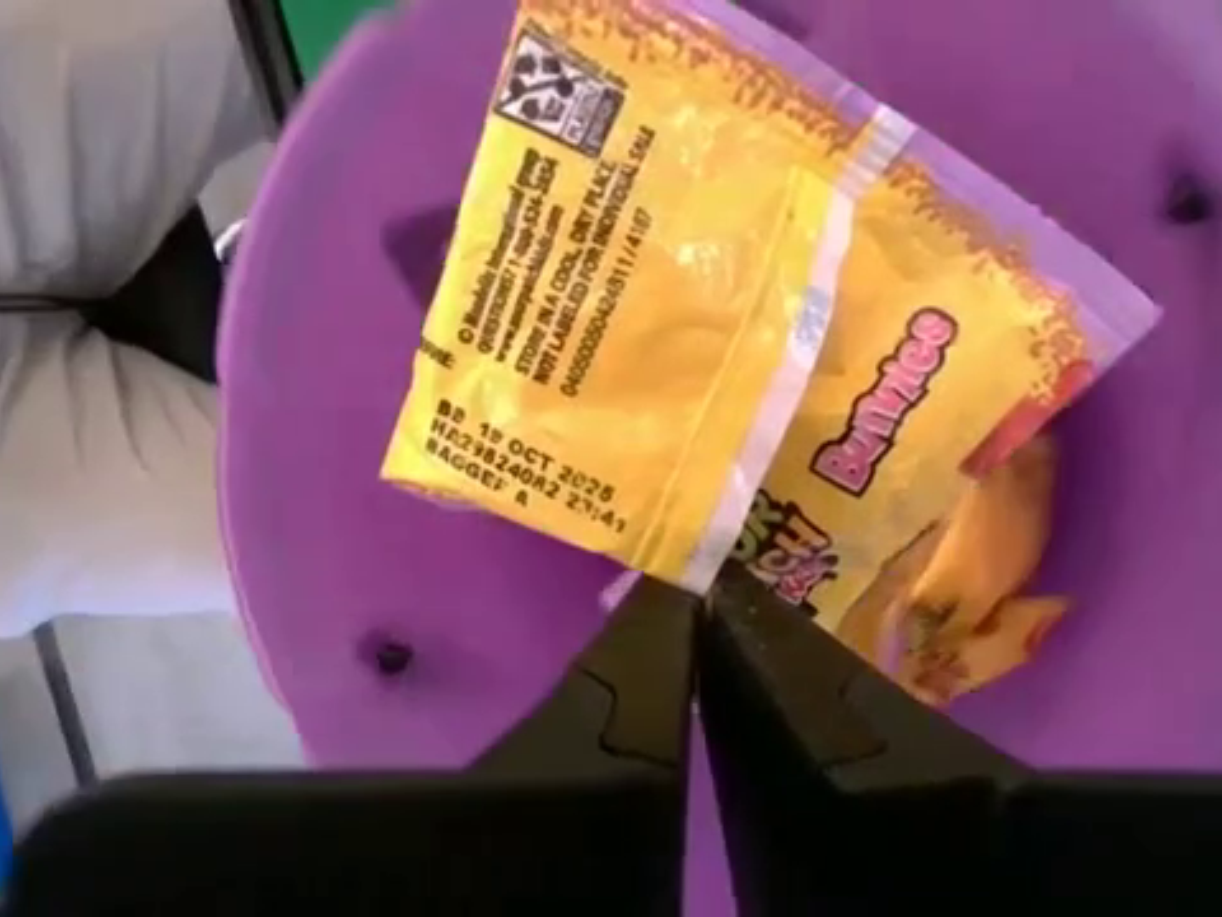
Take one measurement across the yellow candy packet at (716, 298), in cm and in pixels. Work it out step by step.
Actual span ≈ 7.5 cm
Opposite edges: (461, 206), (1045, 417)
Apparent span = √((1045 − 461)² + (417 − 206)²) = 621 px
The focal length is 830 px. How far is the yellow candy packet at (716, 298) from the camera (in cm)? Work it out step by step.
Depth = focal length × actual span / apparent span = 830 × 7.5 / 621 = 10.0 cm
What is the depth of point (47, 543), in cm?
40.3
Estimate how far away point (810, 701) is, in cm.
6.7
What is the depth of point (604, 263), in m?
0.097
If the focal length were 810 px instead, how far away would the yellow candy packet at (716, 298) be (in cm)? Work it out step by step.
Depth = focal length × actual span / apparent span = 810 × 7.5 / 621 = 9.8 cm
